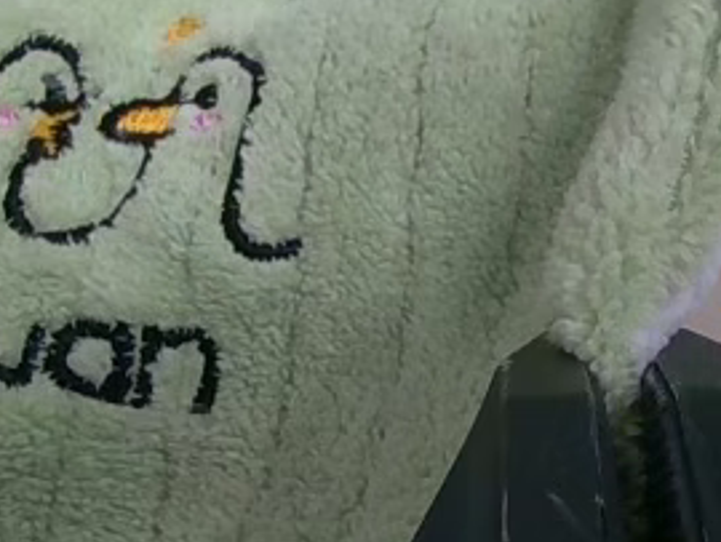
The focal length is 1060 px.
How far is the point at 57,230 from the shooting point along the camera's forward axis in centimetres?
13.2

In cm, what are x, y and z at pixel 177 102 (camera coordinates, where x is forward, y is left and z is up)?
(14.0, 2.3, 2.2)

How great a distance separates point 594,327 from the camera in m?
0.09

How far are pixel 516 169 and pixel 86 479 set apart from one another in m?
0.06

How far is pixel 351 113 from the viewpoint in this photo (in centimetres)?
13.0

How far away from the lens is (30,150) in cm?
14.1

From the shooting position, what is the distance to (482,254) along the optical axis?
4.61 inches

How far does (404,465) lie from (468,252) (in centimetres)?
2.5

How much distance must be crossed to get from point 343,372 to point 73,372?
0.03 m

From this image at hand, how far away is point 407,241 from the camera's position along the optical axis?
121 millimetres

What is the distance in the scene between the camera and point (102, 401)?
12.0 centimetres

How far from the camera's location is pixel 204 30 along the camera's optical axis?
5.80 inches

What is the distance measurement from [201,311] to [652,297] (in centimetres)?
5.5

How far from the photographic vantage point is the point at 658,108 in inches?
3.93

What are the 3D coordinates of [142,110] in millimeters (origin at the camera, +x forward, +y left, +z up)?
(141, 27, 21)

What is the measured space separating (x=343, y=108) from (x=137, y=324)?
0.116 ft

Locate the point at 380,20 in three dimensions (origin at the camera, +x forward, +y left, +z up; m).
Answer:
(0.136, -0.003, 0.032)

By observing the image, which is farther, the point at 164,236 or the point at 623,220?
the point at 164,236

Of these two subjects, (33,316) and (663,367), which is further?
(33,316)
